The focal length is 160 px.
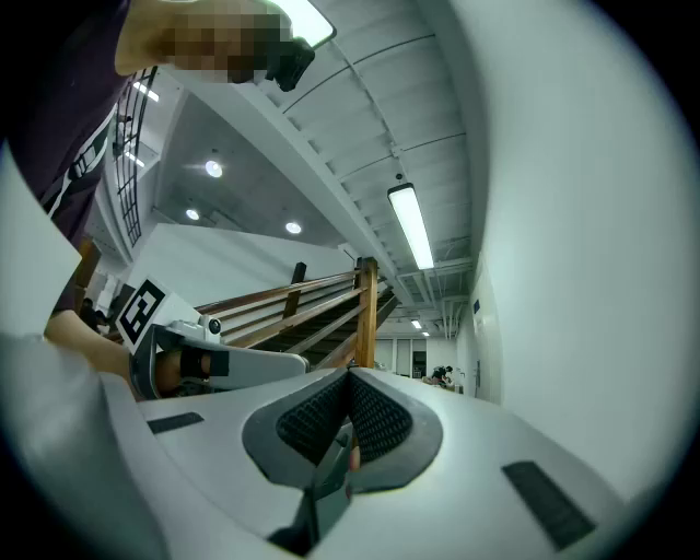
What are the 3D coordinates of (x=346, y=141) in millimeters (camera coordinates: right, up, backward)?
(-32, 1167, -1109)

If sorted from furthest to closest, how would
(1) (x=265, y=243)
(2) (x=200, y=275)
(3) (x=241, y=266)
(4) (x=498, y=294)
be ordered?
(1) (x=265, y=243) > (3) (x=241, y=266) > (2) (x=200, y=275) > (4) (x=498, y=294)

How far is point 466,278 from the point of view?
102.40 inches

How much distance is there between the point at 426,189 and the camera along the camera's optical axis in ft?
4.66

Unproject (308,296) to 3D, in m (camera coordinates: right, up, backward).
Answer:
(-0.812, -0.281, -3.185)

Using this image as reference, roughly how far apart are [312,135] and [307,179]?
390 millimetres

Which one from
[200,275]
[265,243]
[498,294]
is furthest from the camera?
[265,243]

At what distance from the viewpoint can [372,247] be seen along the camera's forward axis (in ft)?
6.56

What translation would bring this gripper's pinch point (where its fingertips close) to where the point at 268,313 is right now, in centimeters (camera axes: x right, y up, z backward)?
(-126.6, -42.5, -228.4)

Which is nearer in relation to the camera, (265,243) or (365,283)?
(365,283)

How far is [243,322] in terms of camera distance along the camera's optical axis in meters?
2.03

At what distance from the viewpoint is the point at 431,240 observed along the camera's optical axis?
2.06 meters

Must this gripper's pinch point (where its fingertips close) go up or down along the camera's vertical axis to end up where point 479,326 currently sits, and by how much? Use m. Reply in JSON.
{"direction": "down", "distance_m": 0.504}

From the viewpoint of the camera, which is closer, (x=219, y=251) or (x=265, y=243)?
(x=219, y=251)

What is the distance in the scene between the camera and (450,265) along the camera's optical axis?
203.7 centimetres

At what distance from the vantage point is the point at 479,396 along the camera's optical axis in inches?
60.76

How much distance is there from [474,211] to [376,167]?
1119 millimetres

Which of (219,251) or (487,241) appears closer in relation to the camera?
(487,241)

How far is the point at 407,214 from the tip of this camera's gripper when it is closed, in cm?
146.6

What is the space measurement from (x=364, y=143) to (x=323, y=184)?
19.29 inches

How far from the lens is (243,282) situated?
7.046ft

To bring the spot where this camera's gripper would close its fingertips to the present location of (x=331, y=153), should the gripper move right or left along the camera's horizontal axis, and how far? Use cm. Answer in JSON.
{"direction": "left", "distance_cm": 15.1}

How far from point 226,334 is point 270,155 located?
208.6 centimetres

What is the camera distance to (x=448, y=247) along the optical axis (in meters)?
2.13

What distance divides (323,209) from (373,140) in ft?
2.51

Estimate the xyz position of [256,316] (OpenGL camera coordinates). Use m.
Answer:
(-1.384, -0.501, -2.215)

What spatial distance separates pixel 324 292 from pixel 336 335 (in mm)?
1697
